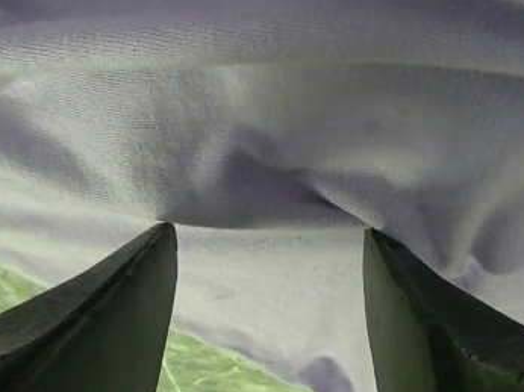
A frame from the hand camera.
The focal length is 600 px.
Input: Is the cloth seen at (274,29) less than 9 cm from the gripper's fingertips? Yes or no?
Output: Yes.
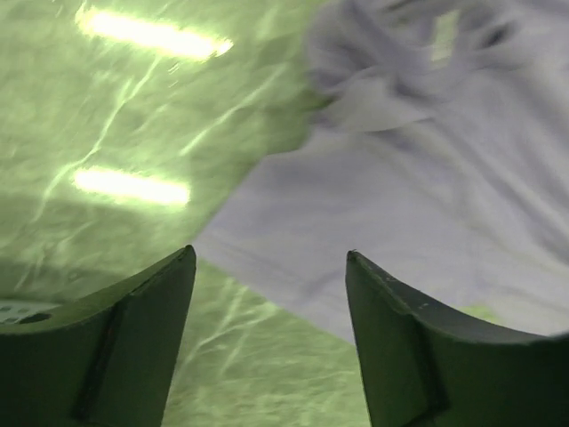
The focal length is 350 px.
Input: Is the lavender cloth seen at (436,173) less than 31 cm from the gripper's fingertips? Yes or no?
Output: Yes.
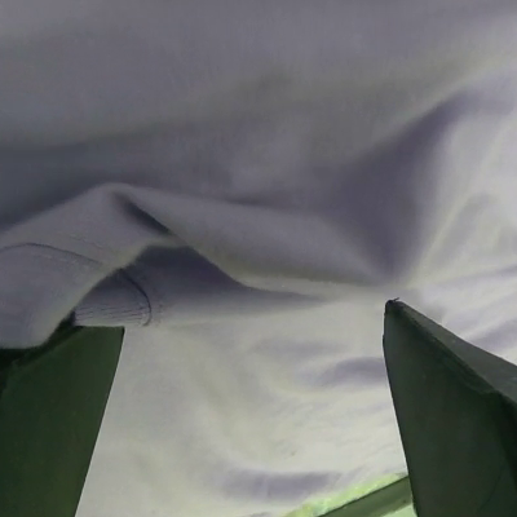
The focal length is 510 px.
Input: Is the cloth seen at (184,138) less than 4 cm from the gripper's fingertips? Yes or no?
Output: No.
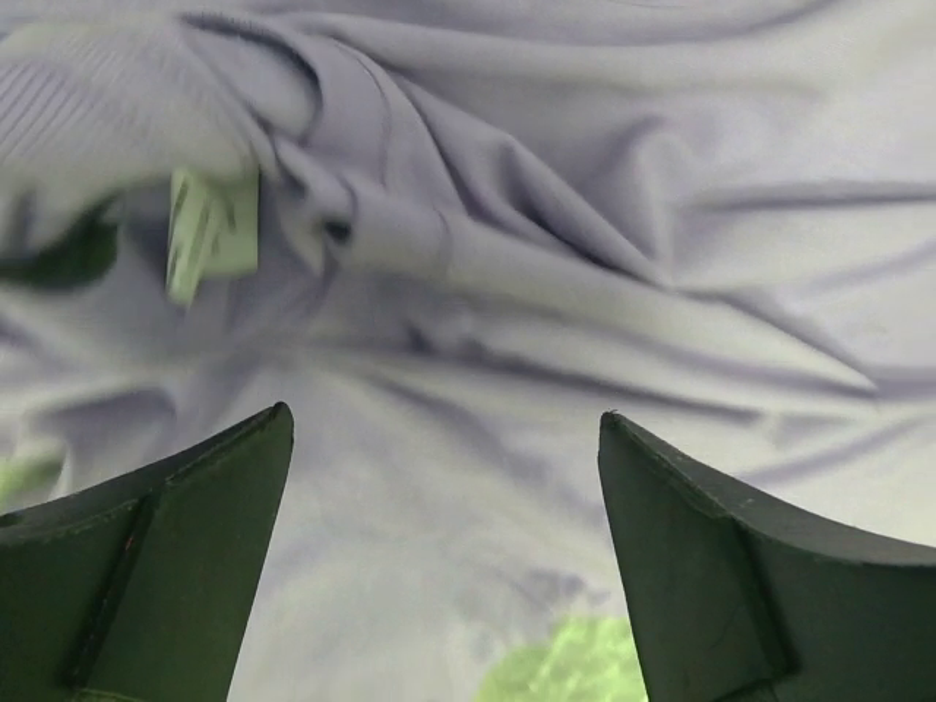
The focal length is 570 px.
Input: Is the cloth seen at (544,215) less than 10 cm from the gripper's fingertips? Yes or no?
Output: Yes.
